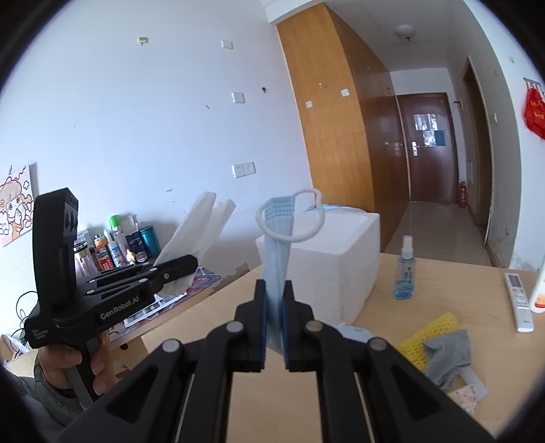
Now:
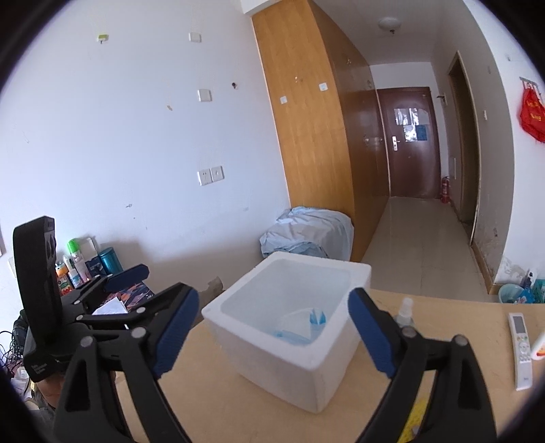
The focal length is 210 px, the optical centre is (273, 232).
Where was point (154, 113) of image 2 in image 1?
[193, 111]
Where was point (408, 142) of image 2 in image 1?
[427, 147]
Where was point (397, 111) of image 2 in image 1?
[416, 117]
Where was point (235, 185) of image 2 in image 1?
[265, 180]
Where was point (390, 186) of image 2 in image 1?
[410, 191]
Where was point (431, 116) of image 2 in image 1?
[449, 122]
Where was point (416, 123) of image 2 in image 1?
[435, 128]
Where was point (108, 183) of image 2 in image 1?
[151, 169]
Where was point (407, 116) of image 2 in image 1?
[426, 122]
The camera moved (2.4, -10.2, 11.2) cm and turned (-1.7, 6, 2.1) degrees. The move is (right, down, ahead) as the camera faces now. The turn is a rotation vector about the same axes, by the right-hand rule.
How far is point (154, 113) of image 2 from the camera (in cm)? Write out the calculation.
Same point in image 1: (193, 111)
Lens distortion: too large to triangulate
Depth by eye ≈ 82.7 cm
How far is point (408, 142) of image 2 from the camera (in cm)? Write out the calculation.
Same point in image 1: (427, 147)
Lens distortion: too large to triangulate
Depth by eye ≈ 283.6 cm
